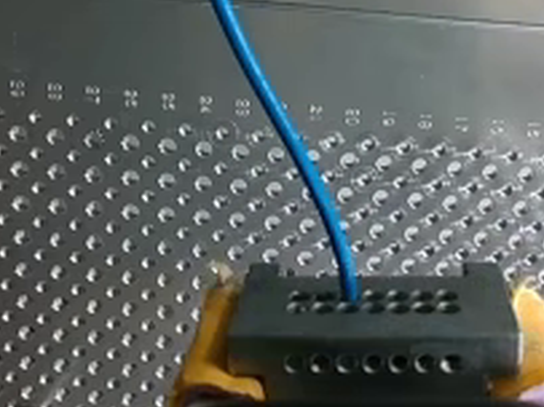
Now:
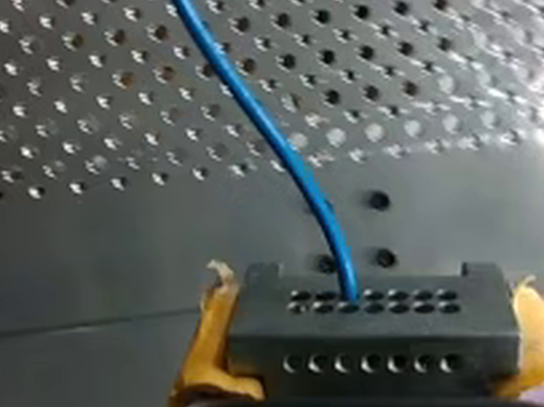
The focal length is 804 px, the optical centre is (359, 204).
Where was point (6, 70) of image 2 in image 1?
out of view
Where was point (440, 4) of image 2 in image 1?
out of view
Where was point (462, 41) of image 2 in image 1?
out of view
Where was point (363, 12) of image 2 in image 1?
out of view
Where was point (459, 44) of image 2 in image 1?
out of view
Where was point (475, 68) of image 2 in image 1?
out of view
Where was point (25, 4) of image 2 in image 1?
out of view
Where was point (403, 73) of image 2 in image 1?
out of view
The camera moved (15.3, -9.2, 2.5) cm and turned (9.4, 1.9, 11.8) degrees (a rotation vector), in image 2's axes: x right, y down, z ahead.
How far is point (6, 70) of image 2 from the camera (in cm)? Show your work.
Match in image 1: out of view, so can't triangulate
Depth by eye ≈ 38.9 cm
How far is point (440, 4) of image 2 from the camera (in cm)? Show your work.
Match in image 1: out of view, so can't triangulate
Depth by eye ≈ 40.5 cm
